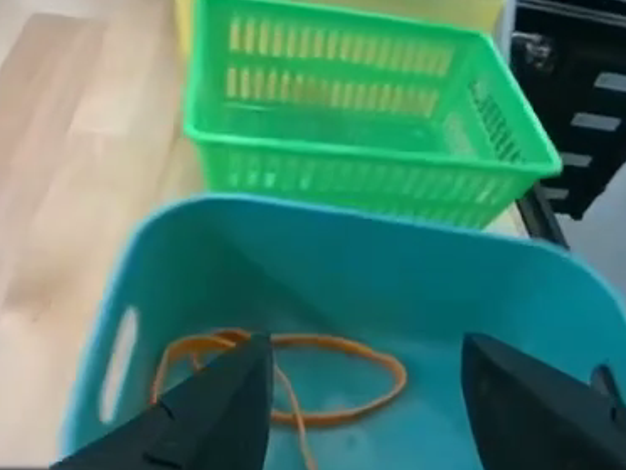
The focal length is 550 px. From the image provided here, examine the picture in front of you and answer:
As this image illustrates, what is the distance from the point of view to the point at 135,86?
29.5cm

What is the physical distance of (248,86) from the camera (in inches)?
11.42

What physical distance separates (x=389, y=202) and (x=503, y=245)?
0.213 feet

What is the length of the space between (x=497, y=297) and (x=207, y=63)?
0.164m

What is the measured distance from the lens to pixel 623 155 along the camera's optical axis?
513mm

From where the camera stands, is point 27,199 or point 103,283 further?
point 27,199

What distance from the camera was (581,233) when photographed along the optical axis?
159.0cm

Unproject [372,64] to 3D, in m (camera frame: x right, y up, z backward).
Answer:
(0.032, 0.090, -0.291)

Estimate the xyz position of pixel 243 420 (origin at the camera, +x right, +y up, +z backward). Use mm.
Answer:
(-10, -27, -78)

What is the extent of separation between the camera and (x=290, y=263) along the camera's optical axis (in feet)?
0.603

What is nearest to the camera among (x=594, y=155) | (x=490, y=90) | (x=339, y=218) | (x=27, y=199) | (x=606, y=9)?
(x=339, y=218)

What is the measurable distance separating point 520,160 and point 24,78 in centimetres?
24.8

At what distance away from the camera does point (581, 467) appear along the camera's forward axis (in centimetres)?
6.6

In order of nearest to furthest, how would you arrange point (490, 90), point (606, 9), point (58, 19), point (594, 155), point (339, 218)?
point (339, 218) < point (490, 90) < point (58, 19) < point (606, 9) < point (594, 155)

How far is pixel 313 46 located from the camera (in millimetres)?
281

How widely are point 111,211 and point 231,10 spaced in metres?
0.111

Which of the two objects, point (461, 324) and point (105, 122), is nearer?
point (461, 324)

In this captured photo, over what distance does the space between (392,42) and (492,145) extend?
0.247ft

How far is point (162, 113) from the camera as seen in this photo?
0.285 meters

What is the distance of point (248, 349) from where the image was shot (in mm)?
95

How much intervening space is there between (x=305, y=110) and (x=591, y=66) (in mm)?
285

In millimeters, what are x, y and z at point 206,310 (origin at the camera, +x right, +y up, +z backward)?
(-38, -27, -193)

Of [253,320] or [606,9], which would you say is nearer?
[253,320]
